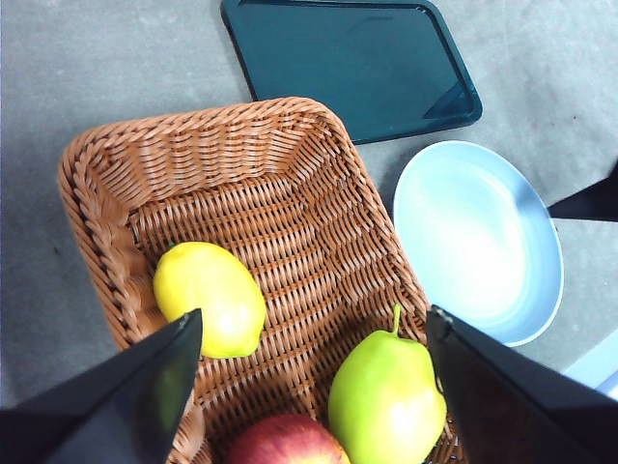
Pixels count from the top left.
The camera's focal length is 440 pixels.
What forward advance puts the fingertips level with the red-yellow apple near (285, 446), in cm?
roughly 6.5 centimeters
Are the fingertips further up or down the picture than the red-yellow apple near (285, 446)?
up
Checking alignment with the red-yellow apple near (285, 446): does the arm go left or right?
left
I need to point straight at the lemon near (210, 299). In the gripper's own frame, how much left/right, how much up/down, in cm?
left by 6.1 centimeters and down by 5.3 centimeters
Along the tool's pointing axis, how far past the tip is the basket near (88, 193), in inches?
roughly 4.9 inches
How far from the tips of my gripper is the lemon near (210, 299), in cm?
roughly 13.5 centimeters
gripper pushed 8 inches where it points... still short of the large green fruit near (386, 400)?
no
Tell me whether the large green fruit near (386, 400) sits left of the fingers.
no
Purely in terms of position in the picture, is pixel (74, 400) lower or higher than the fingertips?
lower
